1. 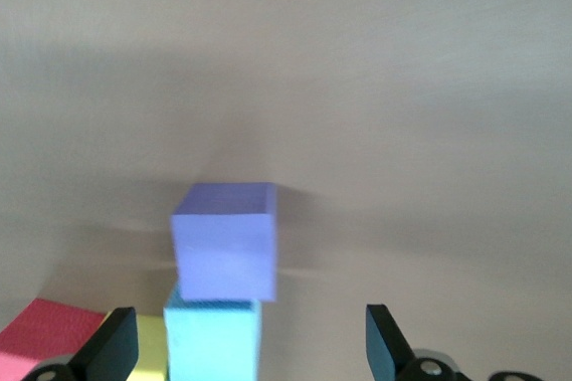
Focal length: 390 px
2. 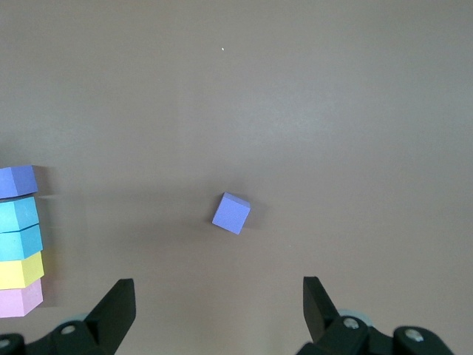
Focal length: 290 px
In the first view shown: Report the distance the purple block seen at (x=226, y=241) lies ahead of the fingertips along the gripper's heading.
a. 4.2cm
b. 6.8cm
b
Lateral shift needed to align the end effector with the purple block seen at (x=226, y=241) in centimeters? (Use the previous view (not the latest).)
Left 1.9cm
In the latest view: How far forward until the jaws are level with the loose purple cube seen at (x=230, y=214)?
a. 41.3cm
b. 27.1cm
a
